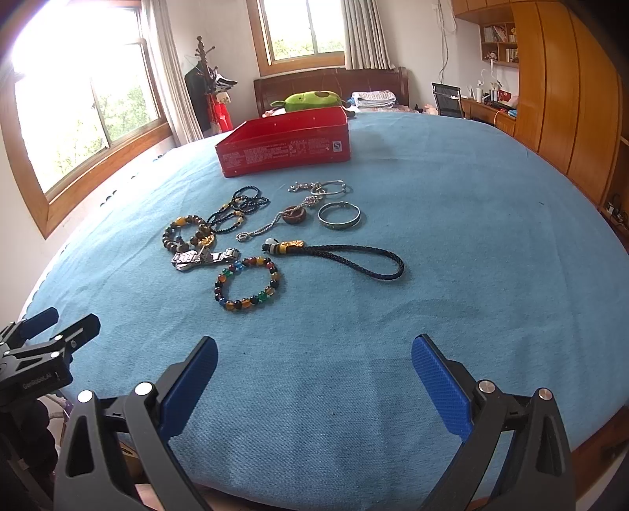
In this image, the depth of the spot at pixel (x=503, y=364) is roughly 5 inches.
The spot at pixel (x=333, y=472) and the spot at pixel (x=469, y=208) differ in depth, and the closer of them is the spot at pixel (x=333, y=472).
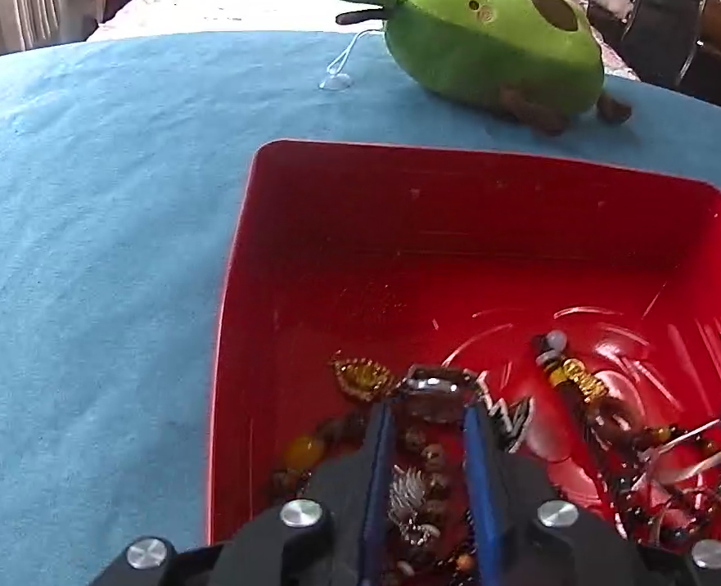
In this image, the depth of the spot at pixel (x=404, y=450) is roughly 7 inches.
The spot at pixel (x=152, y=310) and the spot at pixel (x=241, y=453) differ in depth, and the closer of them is the spot at pixel (x=241, y=453).
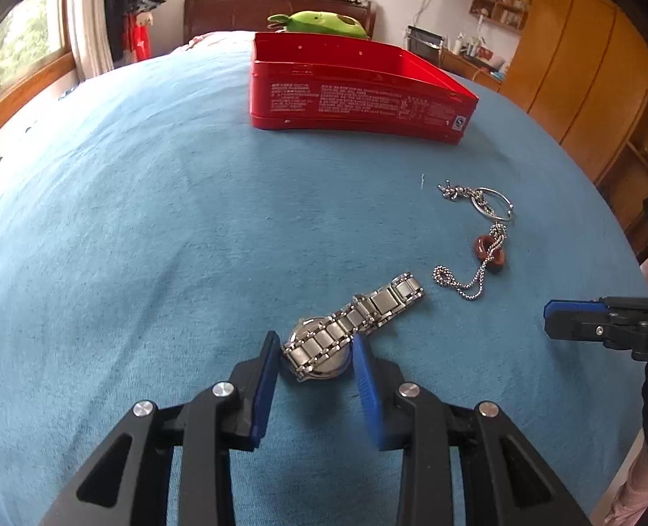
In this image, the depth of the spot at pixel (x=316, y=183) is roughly 7 inches.
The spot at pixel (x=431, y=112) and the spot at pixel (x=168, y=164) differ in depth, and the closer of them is the spot at pixel (x=168, y=164).
